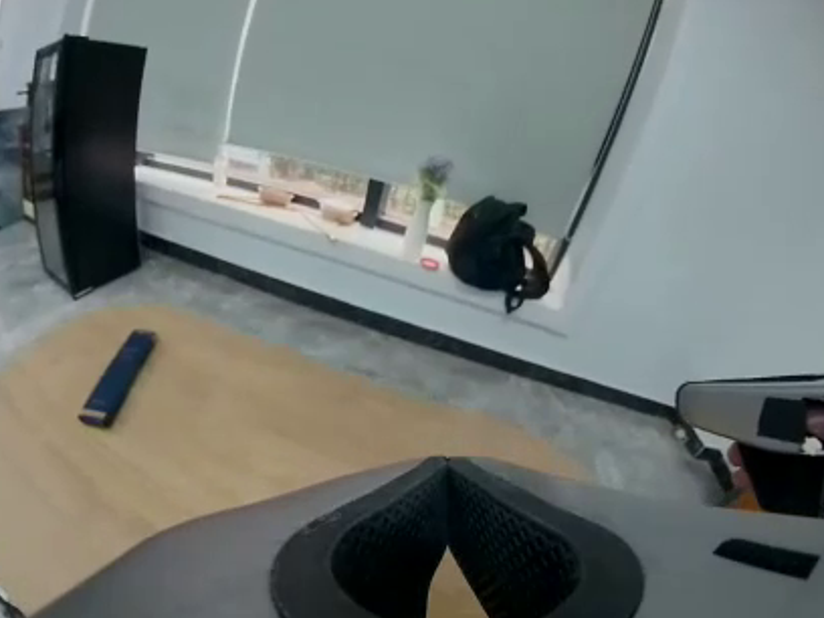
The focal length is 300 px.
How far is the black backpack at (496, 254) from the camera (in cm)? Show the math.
Physical span ≈ 31.5 cm
Endpoints: (453, 270), (533, 242)
Span in pixels = √((533 − 453)² + (270 − 242)²) = 85 px
Distance = focal length × physical span ÷ span in pixels = 300 × 31.5 ÷ 85 = 111.2 cm
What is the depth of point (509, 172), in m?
1.191
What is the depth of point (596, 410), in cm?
131.1
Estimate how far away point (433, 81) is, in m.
1.054
